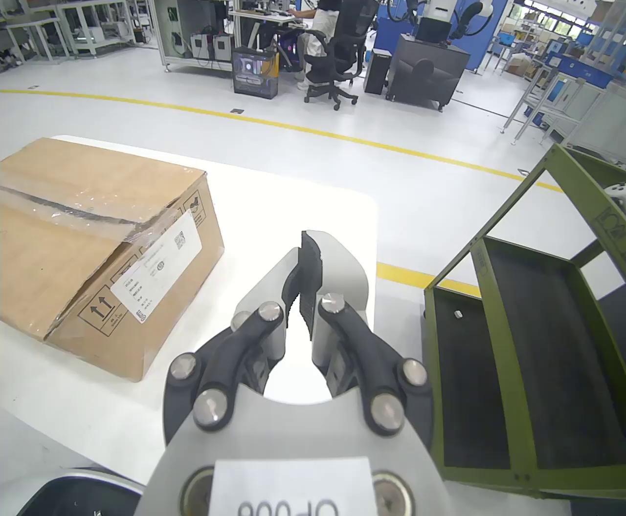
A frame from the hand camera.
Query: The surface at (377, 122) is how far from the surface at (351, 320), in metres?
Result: around 2.377 metres
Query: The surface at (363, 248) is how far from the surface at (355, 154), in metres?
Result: around 1.489 metres
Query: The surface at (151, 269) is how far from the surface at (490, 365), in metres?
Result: around 1.002 metres
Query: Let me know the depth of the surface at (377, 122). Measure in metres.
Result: around 2.057 metres
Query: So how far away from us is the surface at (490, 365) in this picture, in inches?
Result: around 29.1 inches
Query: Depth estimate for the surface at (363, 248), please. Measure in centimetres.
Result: around 40.3 centimetres
